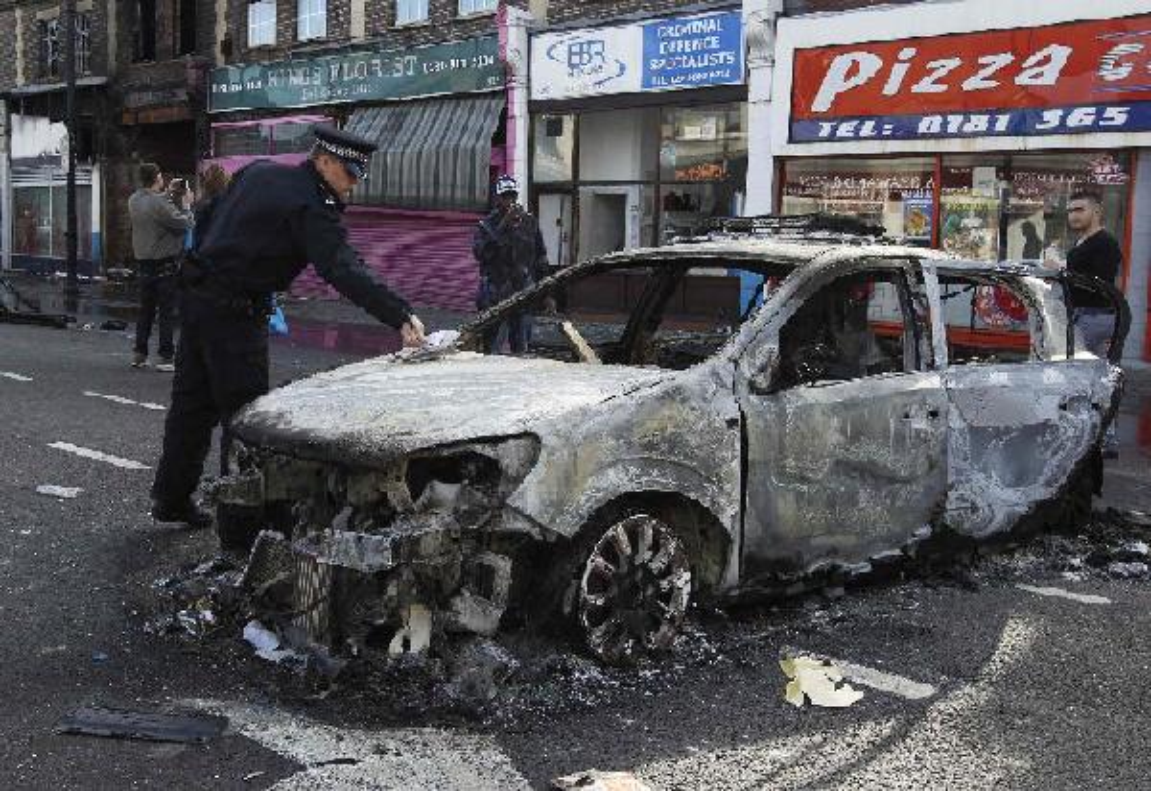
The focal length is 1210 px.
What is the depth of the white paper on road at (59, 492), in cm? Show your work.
Edges: (36, 487), (81, 492)
True size ≈ 25.0 cm
Apparent size = √((81 - 36)² + (492 - 487)²) = 45 px
Distance = focal length · true size / apparent size = 1210 · 25.0 / 45 = 672.2 cm
